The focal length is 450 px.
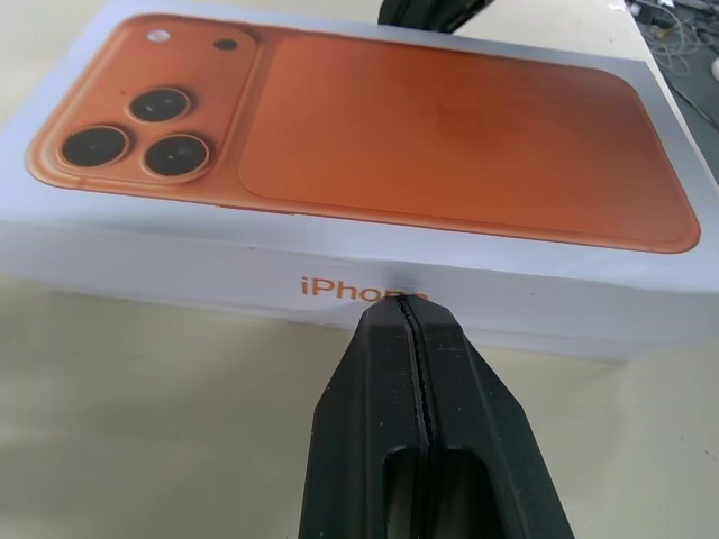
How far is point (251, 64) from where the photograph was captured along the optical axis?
0.119 metres

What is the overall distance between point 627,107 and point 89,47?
0.495 feet

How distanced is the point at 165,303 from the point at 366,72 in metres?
0.084

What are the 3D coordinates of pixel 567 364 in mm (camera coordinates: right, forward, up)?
(63, 134, -28)

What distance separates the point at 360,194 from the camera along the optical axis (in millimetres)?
96

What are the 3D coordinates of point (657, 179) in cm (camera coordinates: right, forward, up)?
(7.5, 11.0, 2.3)

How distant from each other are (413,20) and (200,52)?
0.075 m

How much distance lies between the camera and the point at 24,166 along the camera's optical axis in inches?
3.71

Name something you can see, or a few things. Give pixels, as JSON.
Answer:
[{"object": "white box", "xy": [134, 264]}]

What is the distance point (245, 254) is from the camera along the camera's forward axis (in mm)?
91

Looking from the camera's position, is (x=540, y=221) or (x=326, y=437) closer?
(x=326, y=437)

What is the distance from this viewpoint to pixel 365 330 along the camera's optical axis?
0.080m

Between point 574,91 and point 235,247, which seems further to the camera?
point 574,91

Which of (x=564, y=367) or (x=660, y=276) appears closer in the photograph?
(x=660, y=276)

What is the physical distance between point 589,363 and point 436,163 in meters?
0.081

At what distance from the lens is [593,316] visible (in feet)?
0.331

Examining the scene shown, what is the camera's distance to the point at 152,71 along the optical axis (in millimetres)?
115

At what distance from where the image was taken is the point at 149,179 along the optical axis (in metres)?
0.096
